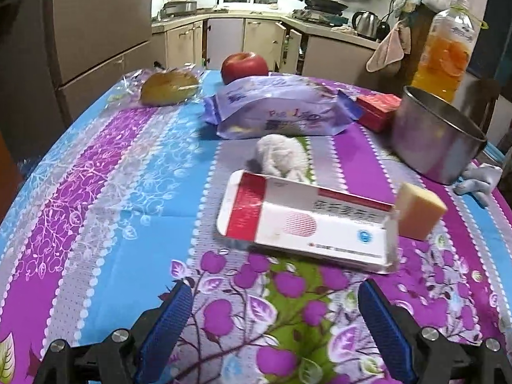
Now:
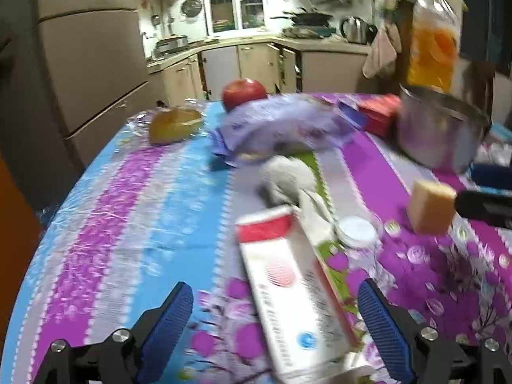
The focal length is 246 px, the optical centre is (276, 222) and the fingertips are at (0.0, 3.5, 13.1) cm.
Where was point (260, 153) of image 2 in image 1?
[253, 129]
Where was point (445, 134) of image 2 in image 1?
[439, 142]
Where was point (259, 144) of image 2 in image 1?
[253, 119]
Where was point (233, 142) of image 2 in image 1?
[227, 113]
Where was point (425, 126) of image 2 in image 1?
[421, 131]
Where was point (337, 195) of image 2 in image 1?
[322, 182]
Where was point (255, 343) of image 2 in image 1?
[224, 321]
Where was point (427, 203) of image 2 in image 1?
[412, 206]
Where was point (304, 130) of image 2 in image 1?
[300, 112]
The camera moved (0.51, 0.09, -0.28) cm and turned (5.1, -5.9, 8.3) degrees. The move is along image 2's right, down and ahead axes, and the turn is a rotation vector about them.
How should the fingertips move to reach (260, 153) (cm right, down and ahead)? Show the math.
In image 1: (253, 129)
Lens distortion: small
With the camera's turn undone = (253, 129) rotated by (-5.1, 5.9, -8.3) degrees = (267, 156)
Disparity in x = 267 - 260 = 7 px, too small to triangulate
Estimated depth: about 27.1 cm
Right of the camera: about -1.7 cm
Down from the camera: about -7.9 cm
From the fingertips = (right, down, depth) - fingertips = (-1.7, -7.9, 27.1) - (0.0, 3.5, 13.1) = (-1.7, -11.4, 14.0) cm
Would closing now pinch that exact spot? no
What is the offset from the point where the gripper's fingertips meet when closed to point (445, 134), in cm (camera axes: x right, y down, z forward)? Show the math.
In image 1: (439, 142)
Lens distortion: too large to triangulate
Estimated depth: about 23.1 cm
Right of the camera: about 20.5 cm
Down from the camera: about -10.8 cm
From the fingertips = (right, down, depth) - fingertips = (20.5, -10.8, 23.1) - (0.0, 3.5, 13.1) = (20.5, -14.3, 10.0) cm
Would closing now pinch that exact spot? no
